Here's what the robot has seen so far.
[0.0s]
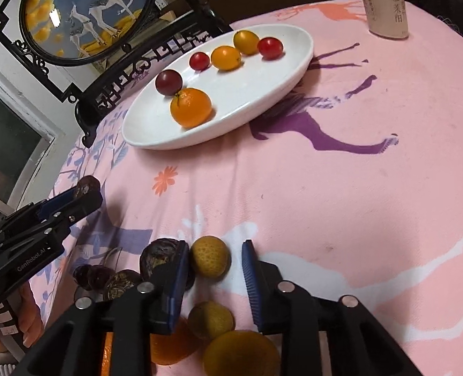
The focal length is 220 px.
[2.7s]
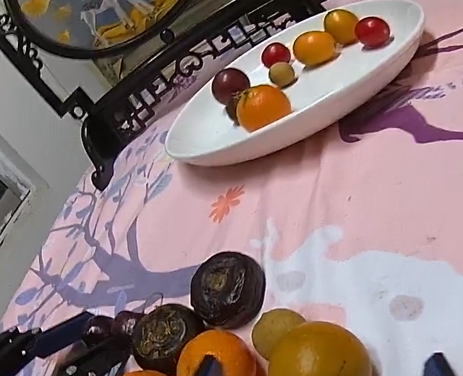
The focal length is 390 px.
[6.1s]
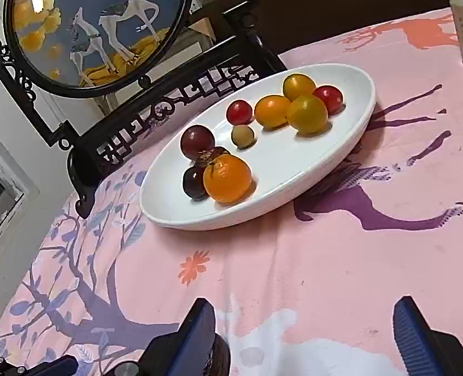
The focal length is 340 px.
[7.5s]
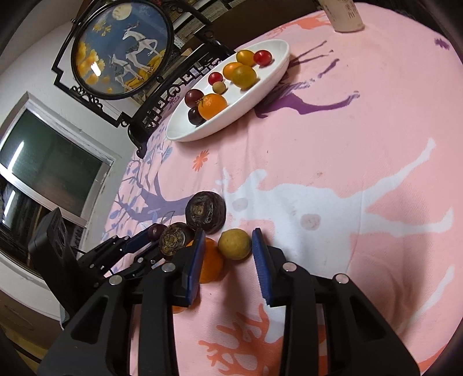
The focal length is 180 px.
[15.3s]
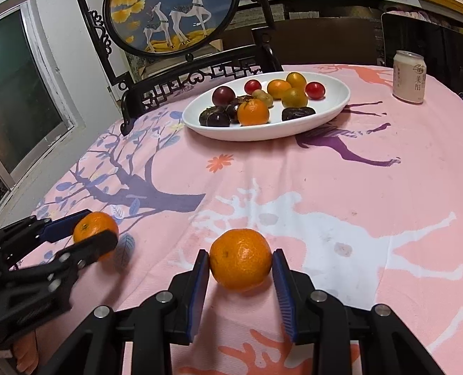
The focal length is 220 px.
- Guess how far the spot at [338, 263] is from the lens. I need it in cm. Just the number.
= 12.8
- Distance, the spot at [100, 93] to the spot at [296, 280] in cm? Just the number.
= 152.7
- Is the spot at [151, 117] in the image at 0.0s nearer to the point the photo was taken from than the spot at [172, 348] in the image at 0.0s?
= No
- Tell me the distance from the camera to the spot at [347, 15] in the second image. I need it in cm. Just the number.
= 34.5
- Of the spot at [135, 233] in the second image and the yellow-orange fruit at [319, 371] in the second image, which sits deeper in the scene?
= spot at [135, 233] in the second image
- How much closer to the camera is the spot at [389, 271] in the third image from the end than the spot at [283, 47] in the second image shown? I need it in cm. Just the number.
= 23.3
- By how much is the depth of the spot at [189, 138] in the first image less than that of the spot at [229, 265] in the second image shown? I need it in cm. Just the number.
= 3.3
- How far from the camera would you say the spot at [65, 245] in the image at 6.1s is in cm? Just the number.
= 49.1
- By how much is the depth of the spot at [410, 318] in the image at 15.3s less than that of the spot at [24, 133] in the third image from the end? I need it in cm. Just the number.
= 115.7
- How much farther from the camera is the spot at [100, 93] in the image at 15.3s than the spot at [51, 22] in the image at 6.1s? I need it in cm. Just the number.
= 71.7
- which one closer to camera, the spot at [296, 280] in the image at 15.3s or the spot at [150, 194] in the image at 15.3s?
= spot at [296, 280] in the image at 15.3s
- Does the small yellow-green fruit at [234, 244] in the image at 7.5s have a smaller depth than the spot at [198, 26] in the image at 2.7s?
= Yes
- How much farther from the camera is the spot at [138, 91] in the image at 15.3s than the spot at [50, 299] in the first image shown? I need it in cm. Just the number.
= 27.5
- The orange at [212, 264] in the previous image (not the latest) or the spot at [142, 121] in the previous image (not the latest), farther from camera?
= spot at [142, 121] in the previous image (not the latest)
